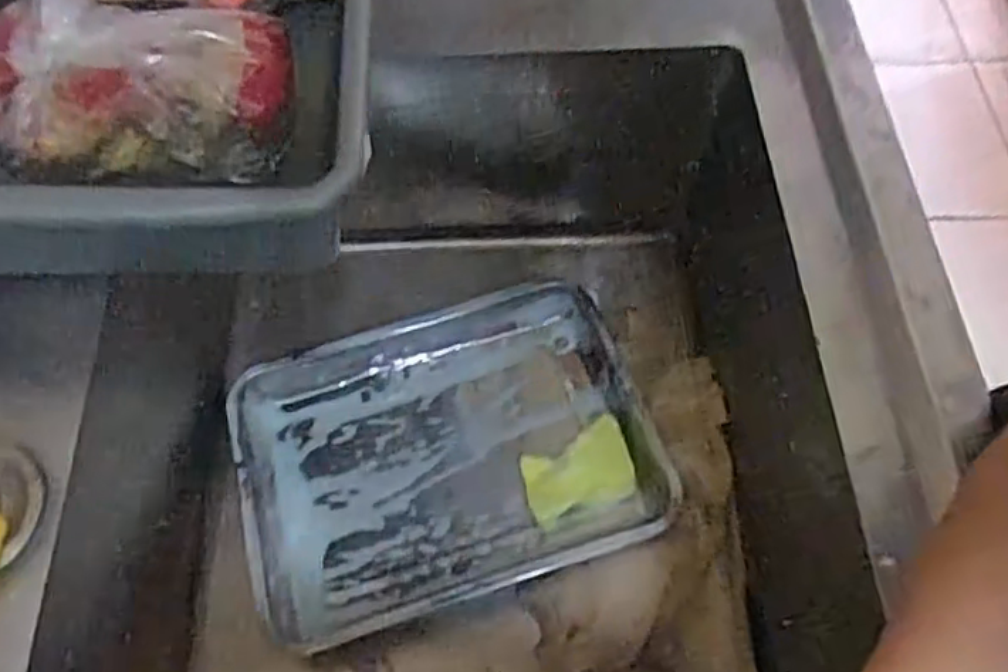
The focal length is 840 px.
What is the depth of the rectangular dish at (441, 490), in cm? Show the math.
Edges: (242, 532), (640, 399)
True span ≈ 40.3 cm
Span in pixels = √((640 − 242)² + (532 − 399)²) = 420 px
Depth = focal length × true span / span in pixels = 840 × 40.3 / 420 = 80.6 cm
